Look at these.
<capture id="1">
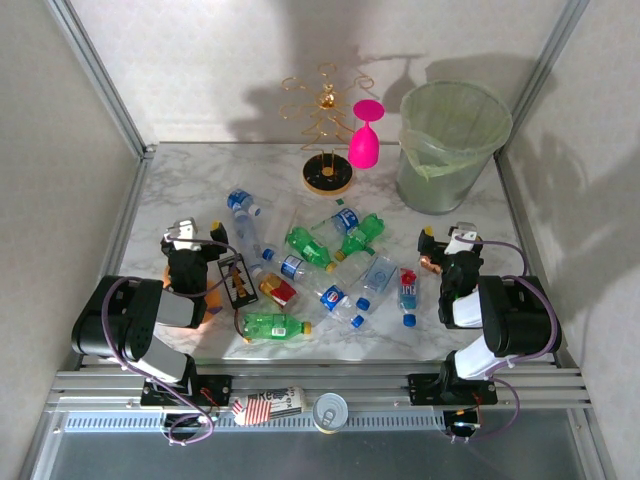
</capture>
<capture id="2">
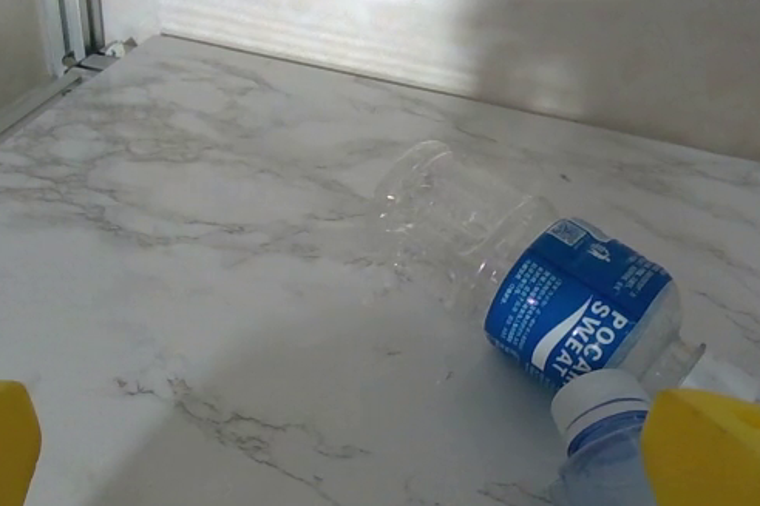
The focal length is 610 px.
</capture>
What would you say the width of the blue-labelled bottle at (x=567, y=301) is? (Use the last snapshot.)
The width across the blue-labelled bottle at (x=567, y=301) works out to 5.9 cm.

